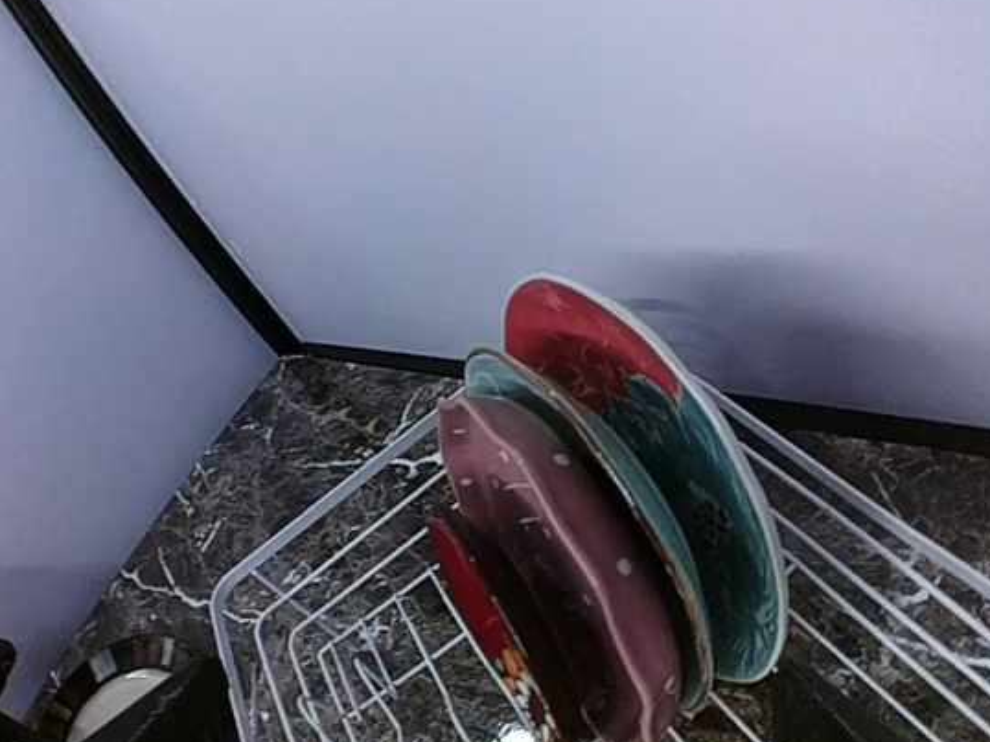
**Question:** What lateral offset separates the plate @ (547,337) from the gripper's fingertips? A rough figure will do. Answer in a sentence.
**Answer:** My estimate is 0.02 m to the right.

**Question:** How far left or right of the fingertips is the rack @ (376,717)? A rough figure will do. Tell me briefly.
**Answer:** For the rack @ (376,717): 0.08 m to the left.

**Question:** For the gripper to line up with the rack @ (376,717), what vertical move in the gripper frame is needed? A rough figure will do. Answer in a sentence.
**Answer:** Offset is 0.28 m down.

